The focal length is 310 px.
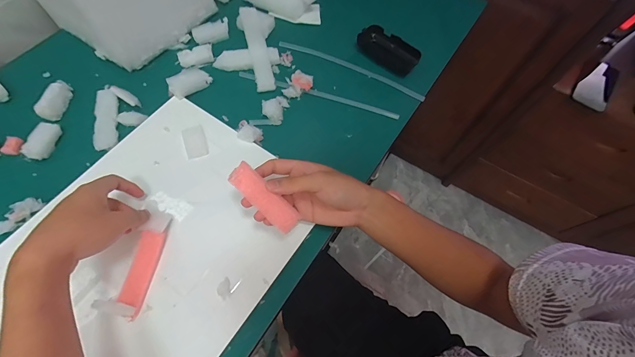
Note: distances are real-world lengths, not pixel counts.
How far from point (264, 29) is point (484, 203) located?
1103mm

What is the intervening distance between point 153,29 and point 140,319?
0.441 meters

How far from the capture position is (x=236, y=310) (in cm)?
36.1

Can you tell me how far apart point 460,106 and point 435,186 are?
0.416m

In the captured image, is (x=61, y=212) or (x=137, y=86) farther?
(x=137, y=86)

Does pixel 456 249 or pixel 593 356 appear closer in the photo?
pixel 593 356

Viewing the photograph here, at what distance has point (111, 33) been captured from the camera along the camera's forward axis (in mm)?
468

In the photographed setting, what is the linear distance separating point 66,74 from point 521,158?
115.5 centimetres

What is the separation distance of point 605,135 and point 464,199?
53.4cm

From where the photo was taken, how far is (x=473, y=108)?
948 millimetres

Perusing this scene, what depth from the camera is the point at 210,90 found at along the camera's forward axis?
1.659 ft

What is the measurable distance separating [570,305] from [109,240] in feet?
1.397

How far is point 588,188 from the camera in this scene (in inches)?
36.40

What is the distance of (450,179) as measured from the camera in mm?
1270

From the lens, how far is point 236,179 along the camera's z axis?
1.124 feet

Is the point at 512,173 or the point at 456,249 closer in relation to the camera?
the point at 456,249

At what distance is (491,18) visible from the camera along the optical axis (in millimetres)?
740

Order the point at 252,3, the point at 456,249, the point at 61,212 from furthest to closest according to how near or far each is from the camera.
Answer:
the point at 252,3
the point at 456,249
the point at 61,212

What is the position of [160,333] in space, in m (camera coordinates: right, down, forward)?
(-0.175, 0.173, 0.349)

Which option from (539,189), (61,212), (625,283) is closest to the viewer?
(625,283)

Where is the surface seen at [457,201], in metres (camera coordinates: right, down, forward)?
(0.567, 0.093, 1.266)

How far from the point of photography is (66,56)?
52.8cm

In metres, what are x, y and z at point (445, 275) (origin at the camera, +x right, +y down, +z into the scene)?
(0.168, 0.127, 0.409)
